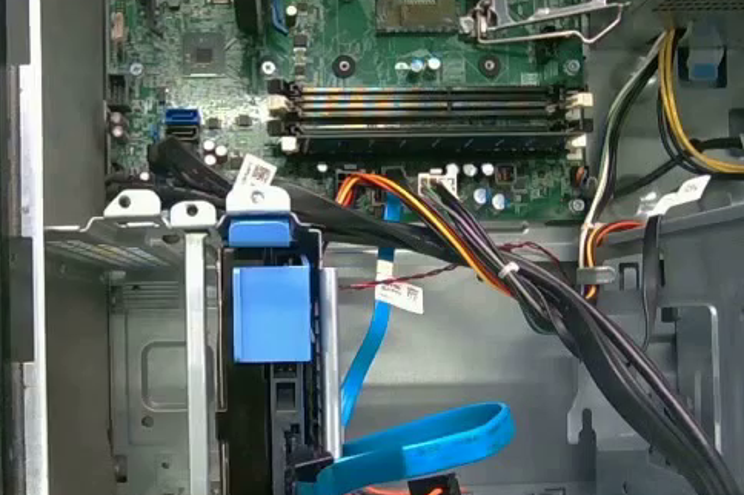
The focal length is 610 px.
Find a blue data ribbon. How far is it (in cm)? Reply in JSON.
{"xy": [451, 438], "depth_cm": 18.4}
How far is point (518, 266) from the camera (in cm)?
25.7
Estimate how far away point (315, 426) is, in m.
0.18
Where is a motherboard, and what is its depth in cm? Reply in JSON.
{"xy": [317, 51], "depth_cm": 30.9}
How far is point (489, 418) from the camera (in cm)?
18.7
